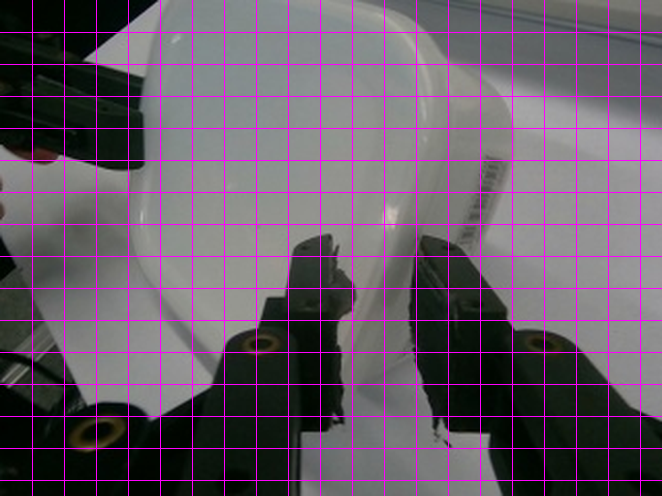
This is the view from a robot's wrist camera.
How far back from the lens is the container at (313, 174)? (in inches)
4.7

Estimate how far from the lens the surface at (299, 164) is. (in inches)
4.9

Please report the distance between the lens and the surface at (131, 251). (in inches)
10.2

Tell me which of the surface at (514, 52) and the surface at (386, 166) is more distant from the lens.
surface at (514, 52)

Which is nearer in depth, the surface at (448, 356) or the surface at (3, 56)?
surface at (448, 356)

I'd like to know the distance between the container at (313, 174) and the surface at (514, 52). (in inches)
7.0

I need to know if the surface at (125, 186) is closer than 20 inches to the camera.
Yes

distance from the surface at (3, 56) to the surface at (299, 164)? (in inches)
5.9

